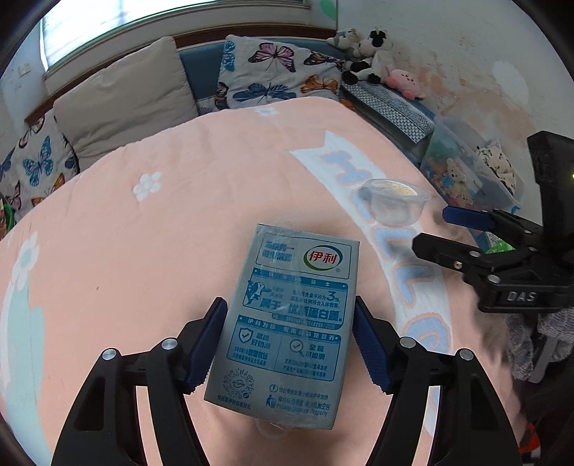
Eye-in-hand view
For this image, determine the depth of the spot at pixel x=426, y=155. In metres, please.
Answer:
Approximately 0.688 metres
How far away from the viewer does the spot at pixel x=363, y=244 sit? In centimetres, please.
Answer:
Approximately 19.7 centimetres
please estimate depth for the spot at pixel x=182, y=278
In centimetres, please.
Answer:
Approximately 16.6 centimetres
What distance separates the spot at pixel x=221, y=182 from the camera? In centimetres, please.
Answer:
Approximately 22.2 centimetres
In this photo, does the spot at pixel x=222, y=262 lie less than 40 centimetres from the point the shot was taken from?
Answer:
Yes
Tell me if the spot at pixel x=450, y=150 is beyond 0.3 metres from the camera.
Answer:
Yes
